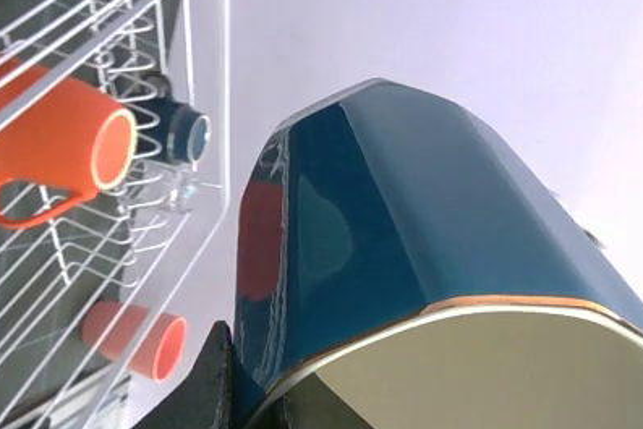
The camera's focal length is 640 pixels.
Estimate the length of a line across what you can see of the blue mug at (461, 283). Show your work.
True span ≈ 6.6 cm
Endpoints: (234, 329), (603, 255)
Span in the image = sqrt((603 - 234)^2 + (329 - 255)^2) = 376 px
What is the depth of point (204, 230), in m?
0.84
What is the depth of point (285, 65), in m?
0.78
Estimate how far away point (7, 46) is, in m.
0.47
